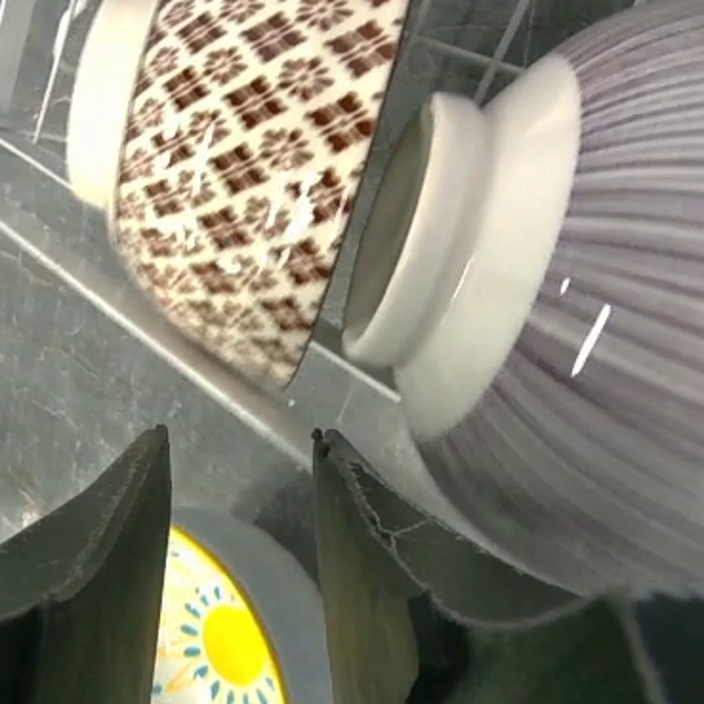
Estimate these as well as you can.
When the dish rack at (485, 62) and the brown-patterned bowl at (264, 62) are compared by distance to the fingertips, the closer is the brown-patterned bowl.
